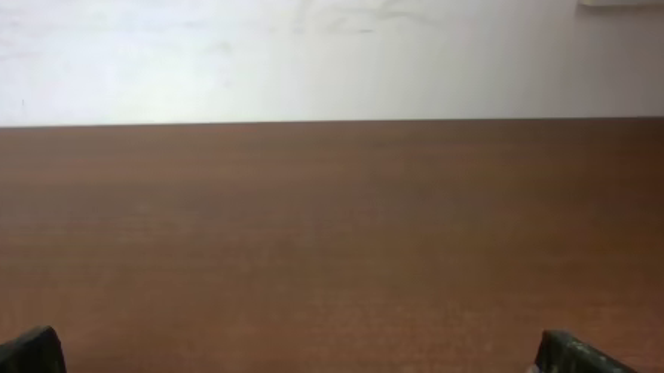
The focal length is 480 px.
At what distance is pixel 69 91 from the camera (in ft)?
1.920

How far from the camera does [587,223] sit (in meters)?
0.438

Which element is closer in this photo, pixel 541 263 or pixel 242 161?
pixel 541 263

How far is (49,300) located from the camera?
0.337 meters

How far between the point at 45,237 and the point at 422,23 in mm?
459

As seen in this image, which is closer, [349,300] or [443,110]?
[349,300]

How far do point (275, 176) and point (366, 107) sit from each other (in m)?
0.181

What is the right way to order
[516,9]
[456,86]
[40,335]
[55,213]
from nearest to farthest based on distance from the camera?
[40,335], [55,213], [516,9], [456,86]

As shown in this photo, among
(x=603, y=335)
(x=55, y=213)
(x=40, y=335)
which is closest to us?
(x=40, y=335)

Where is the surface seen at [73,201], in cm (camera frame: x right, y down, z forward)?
(-25.2, 1.4, 45.3)

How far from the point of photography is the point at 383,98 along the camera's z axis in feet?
2.029

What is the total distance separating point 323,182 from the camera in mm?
493

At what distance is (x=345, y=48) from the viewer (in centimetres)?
58.2

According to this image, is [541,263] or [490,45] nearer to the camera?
[541,263]

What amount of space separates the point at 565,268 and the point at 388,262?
0.136 m

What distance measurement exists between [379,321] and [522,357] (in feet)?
0.297

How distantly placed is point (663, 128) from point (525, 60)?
0.193m

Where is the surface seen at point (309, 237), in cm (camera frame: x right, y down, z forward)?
(-2.0, 4.3, 41.1)

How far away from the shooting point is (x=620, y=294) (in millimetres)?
360

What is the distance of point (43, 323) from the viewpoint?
1.046 ft

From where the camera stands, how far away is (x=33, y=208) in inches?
17.38

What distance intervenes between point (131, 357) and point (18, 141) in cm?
40.9

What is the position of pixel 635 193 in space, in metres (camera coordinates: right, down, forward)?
(0.292, 0.007, 0.483)
